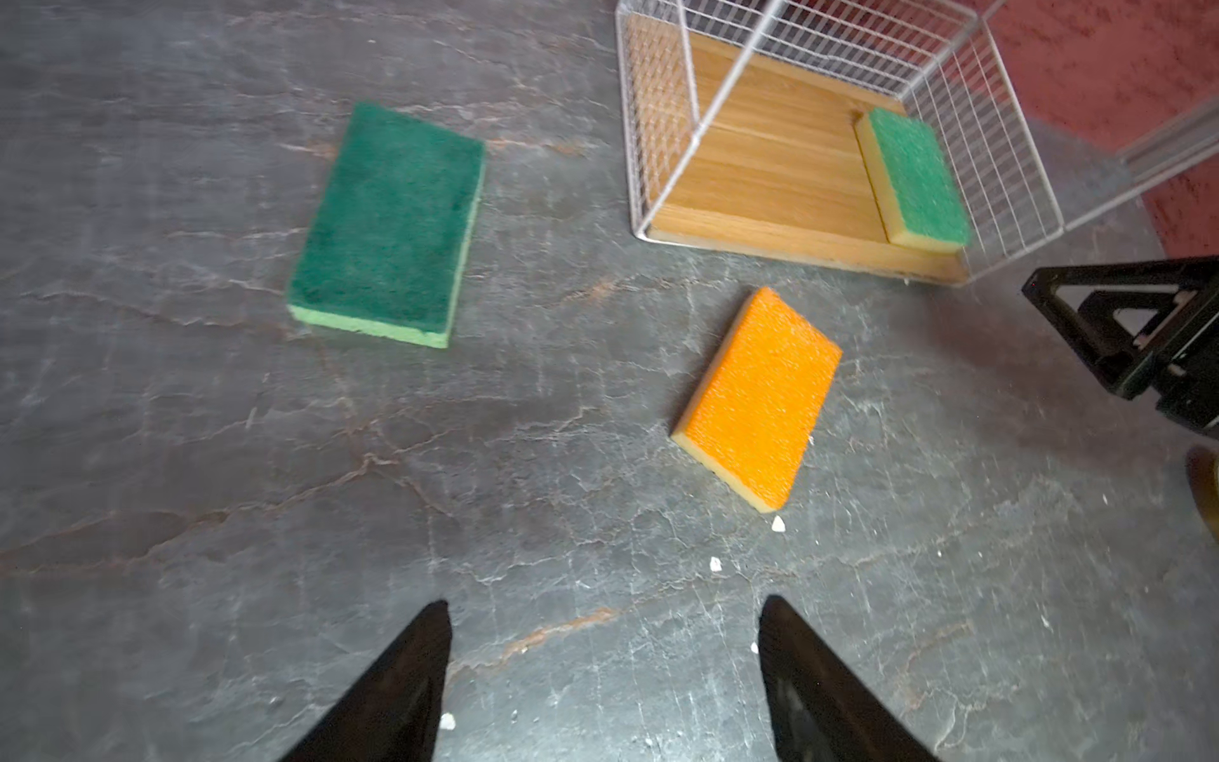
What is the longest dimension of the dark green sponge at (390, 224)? ~11.8 centimetres.
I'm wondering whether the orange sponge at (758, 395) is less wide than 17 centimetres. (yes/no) Yes.
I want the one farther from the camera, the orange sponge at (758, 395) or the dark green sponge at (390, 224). The orange sponge.
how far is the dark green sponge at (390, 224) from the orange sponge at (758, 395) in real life ~21.7 centimetres.
